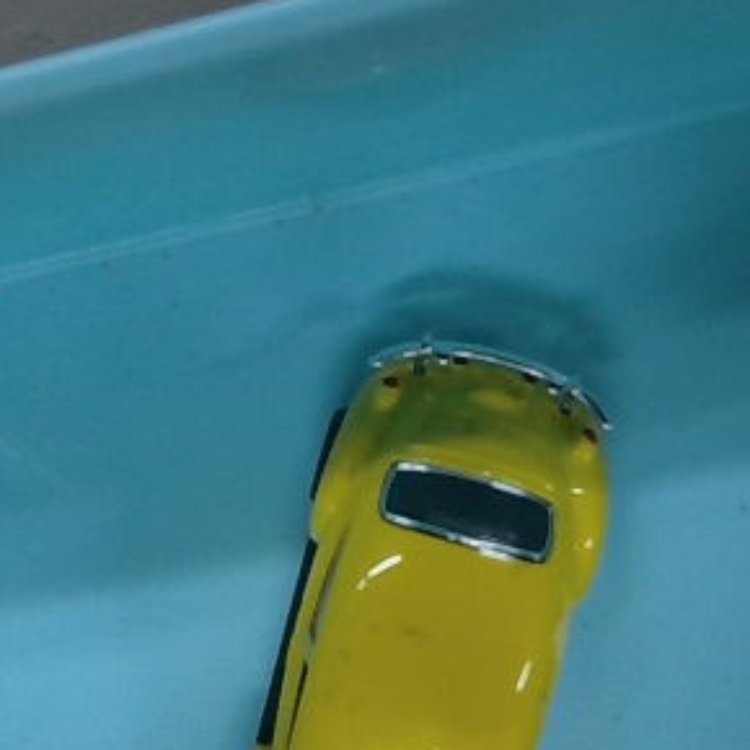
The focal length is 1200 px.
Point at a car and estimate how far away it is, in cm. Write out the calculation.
Location: (461, 474)
Endpoints: (285, 633), (549, 699)
Size in pixels = √((549 - 285)² + (699 - 633)²) = 272 px
Real size ≈ 4.2 cm
Depth = focal length × real size / size in pixels = 1200 × 4.2 / 272 = 18.5 cm
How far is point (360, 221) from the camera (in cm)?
20.7
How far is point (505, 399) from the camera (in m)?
0.187
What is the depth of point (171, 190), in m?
0.175
